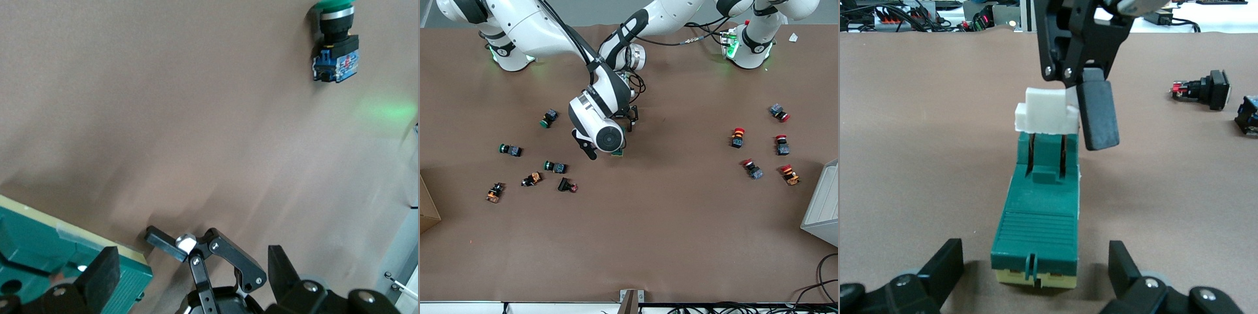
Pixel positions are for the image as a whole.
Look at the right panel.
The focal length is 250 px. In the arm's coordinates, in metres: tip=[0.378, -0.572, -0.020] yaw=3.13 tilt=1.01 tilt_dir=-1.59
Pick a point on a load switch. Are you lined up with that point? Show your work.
Load switch: at (1039, 216)
Where the gripper would land, going straight down: (1035, 255)
Error right in the image: about 0.004 m
Error up in the image: about 0.001 m
Image right, in the arm's axes = (cos(yaw), sin(yaw)) = (cos(3.13), sin(3.13)) = (-1.000, 0.012)
Image up, in the arm's axes = (-sin(yaw), cos(yaw)) = (-0.012, -1.000)
Move = error right * image right + error up * image up = 0.004 * (-1.000, 0.012) + 0.001 * (-0.012, -1.000) = (-0.004, -0.001) m
Goal = tip + move = (0.378, -0.572) + (-0.004, -0.001) = (0.374, -0.573) m
Distance to move = sqrt((-0.004)^2 + (-0.001)^2) = 0.004 m
Lined up (within 0.02 m)? 0.004 < 0.02, so yes
